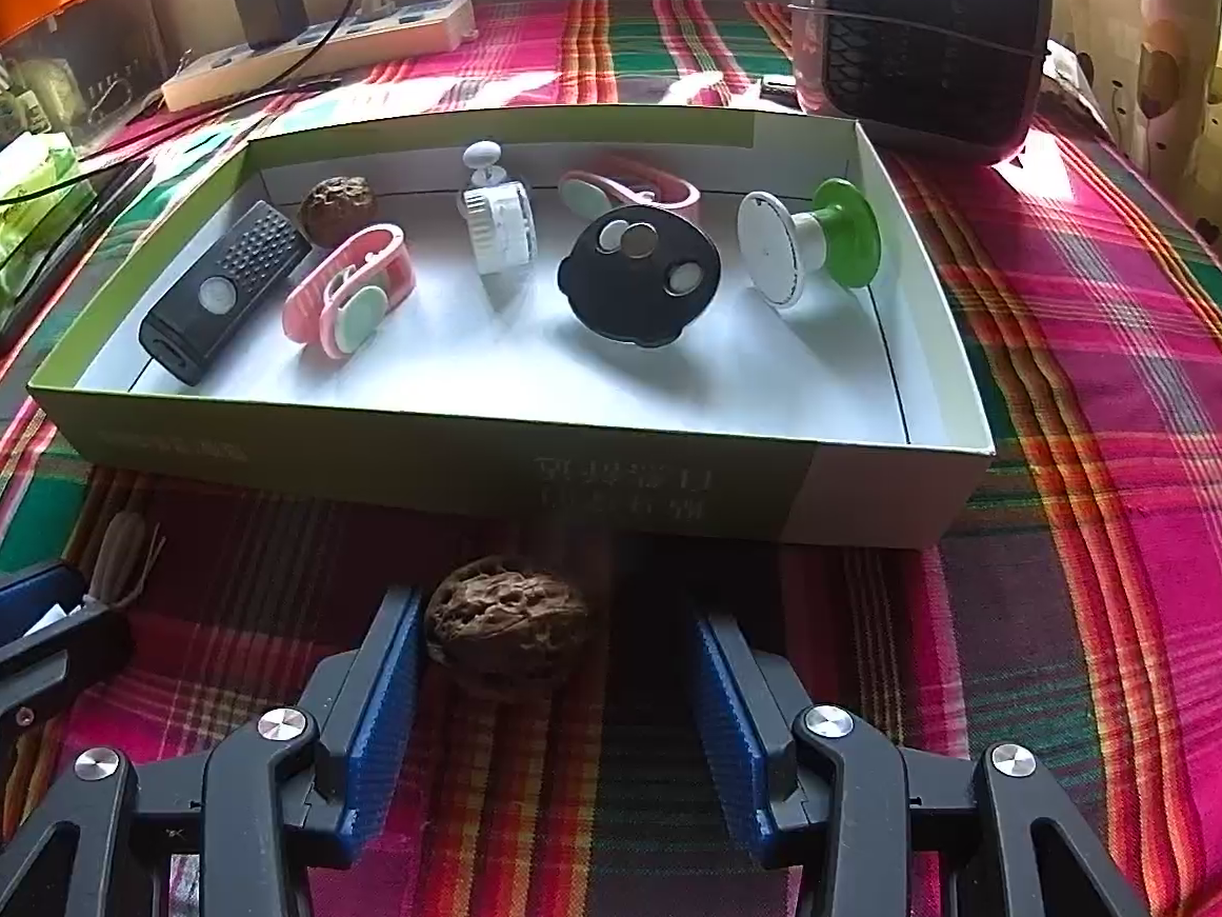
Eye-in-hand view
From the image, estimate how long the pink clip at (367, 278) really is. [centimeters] I'd say 4.5 cm.
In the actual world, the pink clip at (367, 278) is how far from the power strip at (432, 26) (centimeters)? It comes to 29.5 cm.
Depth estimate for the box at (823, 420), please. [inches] Maybe 6.0 in.
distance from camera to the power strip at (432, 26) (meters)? It's 0.370 m away.
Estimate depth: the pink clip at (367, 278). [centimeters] The pink clip at (367, 278) sits about 18.5 cm away.
